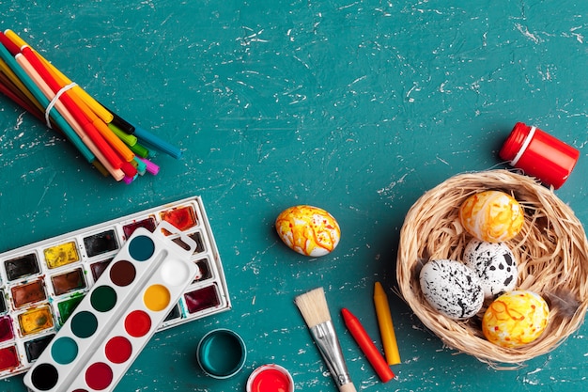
In real life, the red crayon is about 74 mm long.
The open paint container at (221,353) appears at a camera distance of 856 mm.
For the yellow marbled easter egg at (516,319), the width is 43 mm.
The yellow marbled easter egg at (516,319) sits 796 mm from the camera.
Edge to edge, the red paint jar at (539,154) spans 40 mm.
End to end, the red paint jar at (539,154) spans about 63 mm.
The span of the open paint container at (221,353) from edge to edge is 42 mm.
